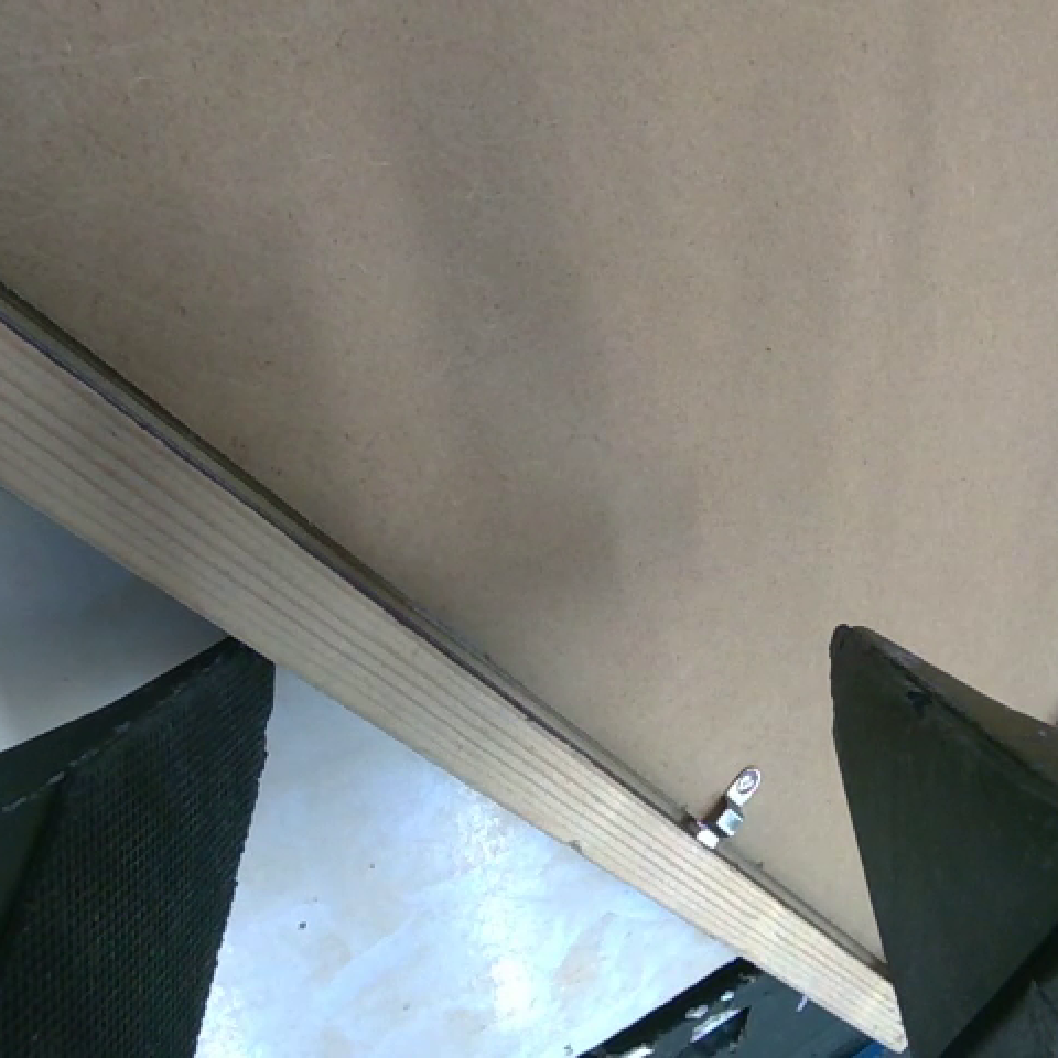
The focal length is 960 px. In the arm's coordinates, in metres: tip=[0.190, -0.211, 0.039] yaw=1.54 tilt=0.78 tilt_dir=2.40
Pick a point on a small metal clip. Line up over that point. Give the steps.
Small metal clip: pixel (713, 827)
Where the gripper would land: (480, 605)
Gap right in the image ≈ 0.060 m
Gap up in the image ≈ -0.070 m
Image right, in the arm's axes = (cos(yaw), sin(yaw)) = (cos(1.54), sin(1.54)) = (0.031, 1.000)
Image up, in the arm's axes = (-sin(yaw), cos(yaw)) = (-1.000, 0.031)
Move = gap right · image right + gap up · image up = 0.060 · (0.031, 1.000) + (-0.070) · (-1.000, 0.031) = (0.072, 0.058) m
Target = tip + move = (0.190, -0.211) + (0.072, 0.058) = (0.262, -0.153) m
Length of the move = √(0.072² + 0.058²) = 0.092 m
Lined up before moving (within 0.02 m)? 0.092 ≥ 0.02, so no
